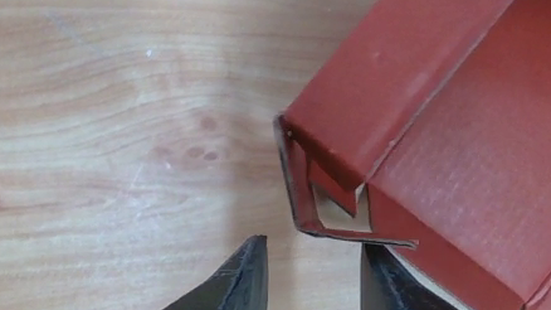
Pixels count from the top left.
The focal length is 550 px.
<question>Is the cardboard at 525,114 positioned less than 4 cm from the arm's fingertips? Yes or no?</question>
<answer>no</answer>
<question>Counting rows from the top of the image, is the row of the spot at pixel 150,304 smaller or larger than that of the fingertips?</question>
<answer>larger</answer>
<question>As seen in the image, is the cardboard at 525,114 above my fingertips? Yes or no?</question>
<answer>yes</answer>
